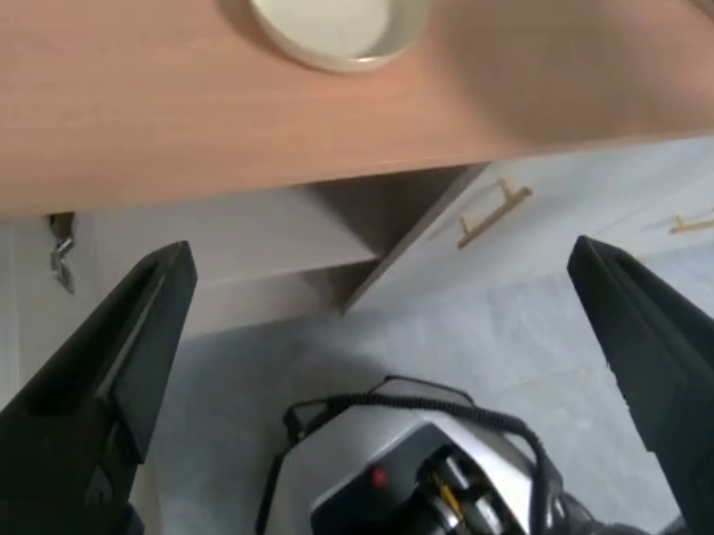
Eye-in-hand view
Q: What is the distance between the camera and the dish located at column 336, row 19? [inches]
A: 16.0 inches
Q: Pixel column 545, row 223 is how far from the camera? [inches]
A: 28.8 inches
Q: Pixel column 545, row 223 is how far from the dish located at column 336, row 19? [inches]
A: 17.7 inches
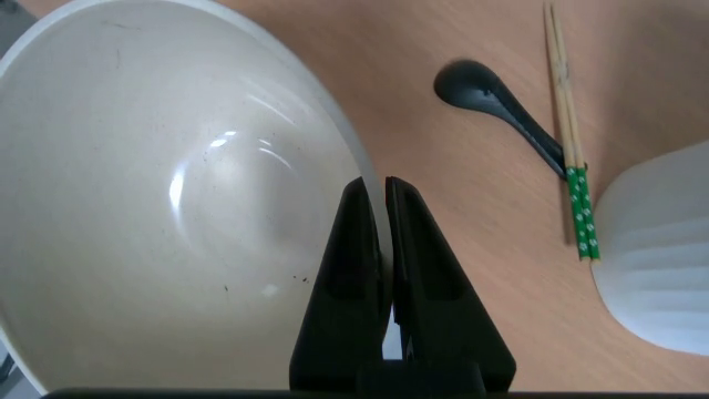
Q: What is the distance between the camera and the white ribbed container located at column 659, row 244? [inches]
A: 8.7 inches
Q: The black spoon located at column 500, row 108 is how far from the camera? [inches]
A: 10.8 inches
Q: The black spoon located at column 500, row 108 is how far from the large cream bowl located at column 166, row 211? [inches]
A: 9.3 inches
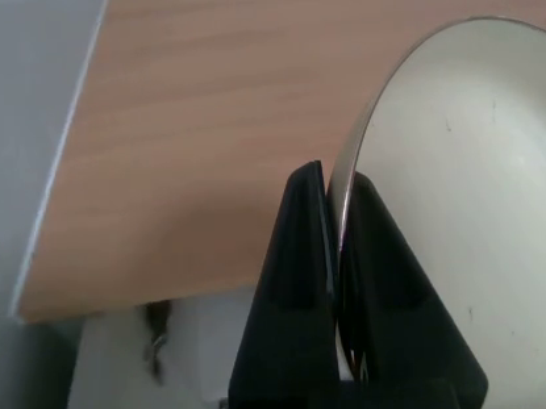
Q: What is the distance between the camera and the plate located at column 522, row 234? [inches]
A: 6.3 inches
Q: Pixel column 232, row 253 is how far from the camera? [inches]
A: 13.7 inches
Q: The plate located at column 522, row 234 is how far from pixel column 232, row 253? [inches]
A: 9.0 inches
